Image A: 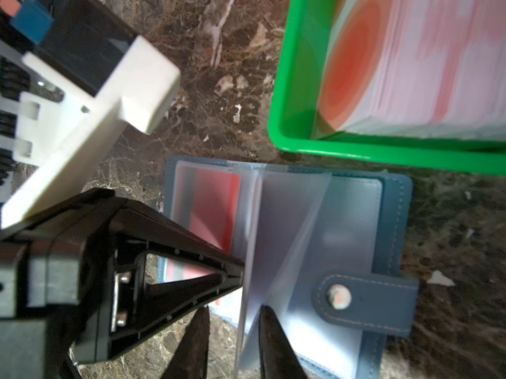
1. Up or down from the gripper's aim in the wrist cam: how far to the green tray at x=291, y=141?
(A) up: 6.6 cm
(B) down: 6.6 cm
(A)
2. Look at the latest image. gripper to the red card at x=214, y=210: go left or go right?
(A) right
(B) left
(B)
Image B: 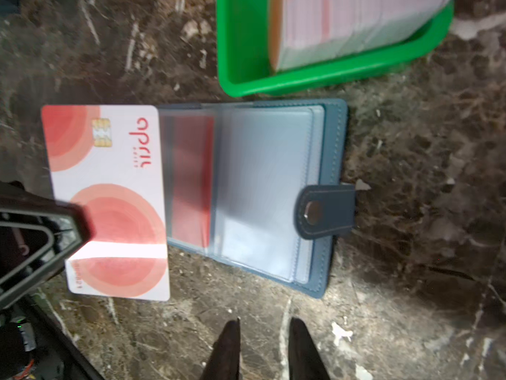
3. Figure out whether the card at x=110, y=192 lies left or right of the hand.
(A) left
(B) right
(A)
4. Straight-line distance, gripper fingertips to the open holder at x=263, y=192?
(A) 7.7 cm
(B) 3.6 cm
(A)
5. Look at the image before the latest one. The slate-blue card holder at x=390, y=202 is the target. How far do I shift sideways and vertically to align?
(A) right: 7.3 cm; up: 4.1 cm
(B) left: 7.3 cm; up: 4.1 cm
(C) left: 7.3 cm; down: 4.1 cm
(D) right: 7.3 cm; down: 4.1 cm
(A)
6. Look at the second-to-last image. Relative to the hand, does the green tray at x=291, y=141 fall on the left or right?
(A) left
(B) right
(B)
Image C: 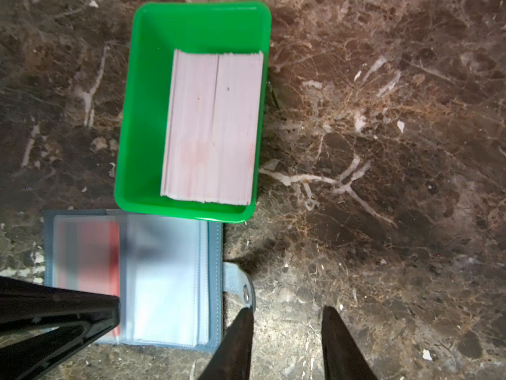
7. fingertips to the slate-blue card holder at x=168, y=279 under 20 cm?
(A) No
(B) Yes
(B)
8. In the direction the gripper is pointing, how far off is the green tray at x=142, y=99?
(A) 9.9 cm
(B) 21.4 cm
(A)
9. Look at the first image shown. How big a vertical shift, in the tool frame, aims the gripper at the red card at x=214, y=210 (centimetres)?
Up: 0.9 cm.
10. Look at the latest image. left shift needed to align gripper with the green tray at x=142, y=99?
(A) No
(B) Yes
(B)
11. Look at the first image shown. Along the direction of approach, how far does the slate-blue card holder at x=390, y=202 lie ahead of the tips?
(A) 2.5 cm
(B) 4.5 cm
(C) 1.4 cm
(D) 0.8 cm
(A)
